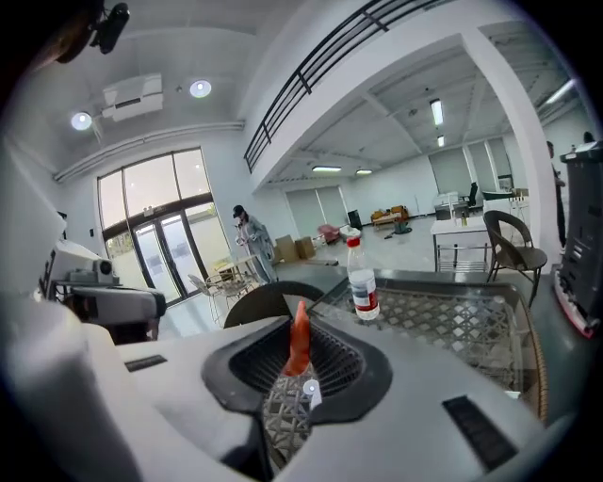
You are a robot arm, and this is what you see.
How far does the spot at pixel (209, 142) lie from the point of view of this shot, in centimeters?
Somewhere near 318 centimeters.
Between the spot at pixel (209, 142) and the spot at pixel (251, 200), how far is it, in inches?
Roughly 87 inches in a straight line.
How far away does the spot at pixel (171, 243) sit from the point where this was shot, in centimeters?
Looks like 296 centimeters.
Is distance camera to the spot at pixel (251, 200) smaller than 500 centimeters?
yes
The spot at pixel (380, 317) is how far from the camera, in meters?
0.33 meters.
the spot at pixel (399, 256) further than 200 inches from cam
no
